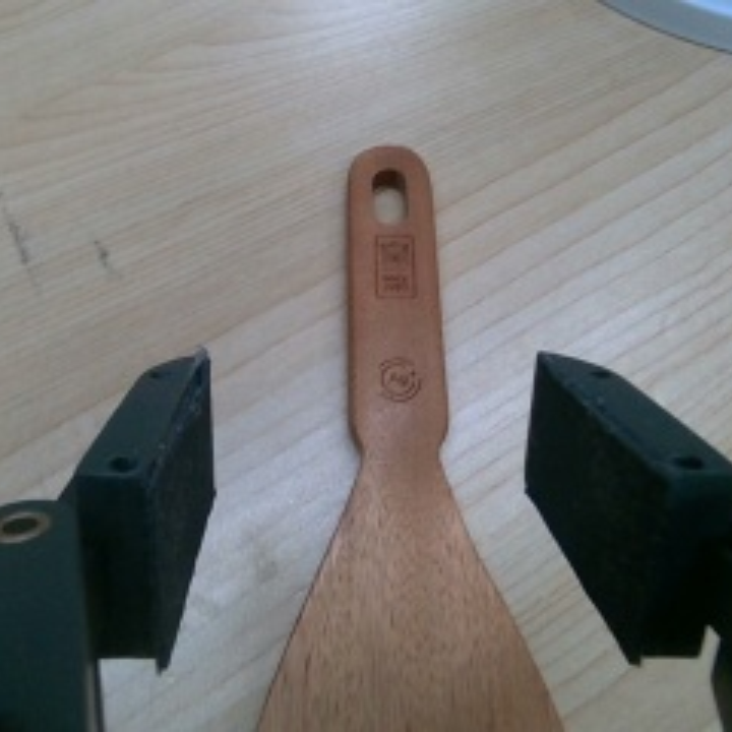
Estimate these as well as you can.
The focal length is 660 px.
Tearing strips off a print of this image starting at its top, which of the wooden spatula seen at (407, 657) or the darker wooden handle seen at (394, 300) is torn away first?

The darker wooden handle

If someone viewed this photo upside down, would the wooden spatula seen at (407, 657) look lower than the darker wooden handle seen at (394, 300) to them?

No

